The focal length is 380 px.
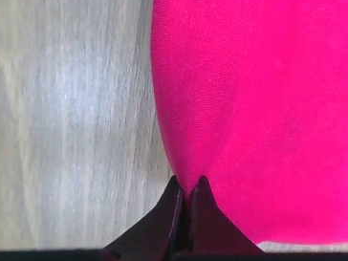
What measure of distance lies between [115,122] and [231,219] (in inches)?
2.98

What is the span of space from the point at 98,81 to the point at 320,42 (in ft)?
0.35

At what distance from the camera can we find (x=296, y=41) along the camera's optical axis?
0.17 metres

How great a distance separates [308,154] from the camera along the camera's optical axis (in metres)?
0.18

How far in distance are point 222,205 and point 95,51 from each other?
96mm

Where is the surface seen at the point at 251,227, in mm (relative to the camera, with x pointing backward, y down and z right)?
(-189, 50, 40)

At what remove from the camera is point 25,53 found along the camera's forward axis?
0.597ft

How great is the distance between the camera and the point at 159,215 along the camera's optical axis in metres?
0.10

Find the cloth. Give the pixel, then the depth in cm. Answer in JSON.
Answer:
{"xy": [327, 66], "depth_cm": 17.0}

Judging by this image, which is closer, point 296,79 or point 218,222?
point 218,222

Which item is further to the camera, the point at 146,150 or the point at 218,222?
the point at 146,150

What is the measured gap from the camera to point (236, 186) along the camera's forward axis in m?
0.18

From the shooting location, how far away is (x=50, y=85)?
0.609 ft

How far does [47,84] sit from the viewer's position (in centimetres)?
18.5

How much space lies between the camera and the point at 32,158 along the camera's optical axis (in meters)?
0.20

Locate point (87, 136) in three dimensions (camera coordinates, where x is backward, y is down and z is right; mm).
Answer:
(-191, 3, -43)

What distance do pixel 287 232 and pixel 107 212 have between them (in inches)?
3.75

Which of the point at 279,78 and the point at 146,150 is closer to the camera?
the point at 279,78
